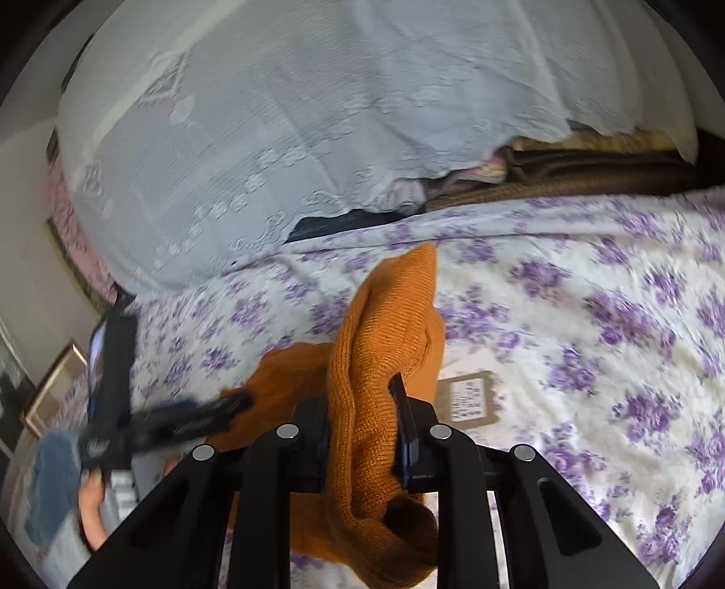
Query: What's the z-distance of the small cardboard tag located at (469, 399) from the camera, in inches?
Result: 8 inches
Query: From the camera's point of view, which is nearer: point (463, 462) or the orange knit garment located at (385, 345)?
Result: point (463, 462)
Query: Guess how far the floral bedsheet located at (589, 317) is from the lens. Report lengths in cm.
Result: 19 centimeters
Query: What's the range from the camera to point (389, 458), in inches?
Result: 3 inches
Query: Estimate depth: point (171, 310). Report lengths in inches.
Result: 23 inches
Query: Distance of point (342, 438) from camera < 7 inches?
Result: yes
